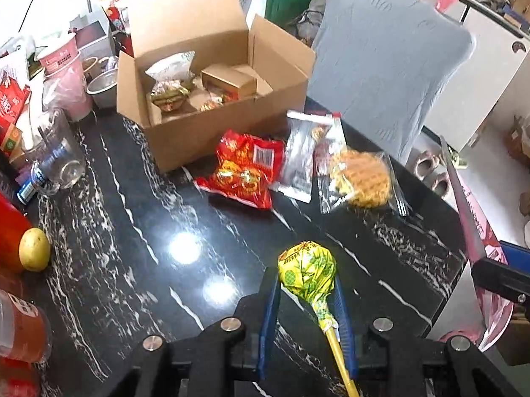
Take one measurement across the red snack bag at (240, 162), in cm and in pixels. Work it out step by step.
Actual span ≈ 8.1 cm
Edges: (231, 198), (248, 134)
Apparent span = √((248 − 231)² + (198 − 134)²) = 66 px
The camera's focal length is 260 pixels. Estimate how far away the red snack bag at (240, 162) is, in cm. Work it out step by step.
Distance from the camera = focal length × actual span ÷ apparent span = 260 × 8.1 ÷ 66 = 31.9 cm
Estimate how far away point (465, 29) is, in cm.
43.4
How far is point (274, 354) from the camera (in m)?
0.230
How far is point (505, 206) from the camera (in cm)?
141.3
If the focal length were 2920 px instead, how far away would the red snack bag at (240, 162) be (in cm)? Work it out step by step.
Distance from the camera = focal length × actual span ÷ apparent span = 2920 × 8.1 ÷ 66 = 358.4 cm
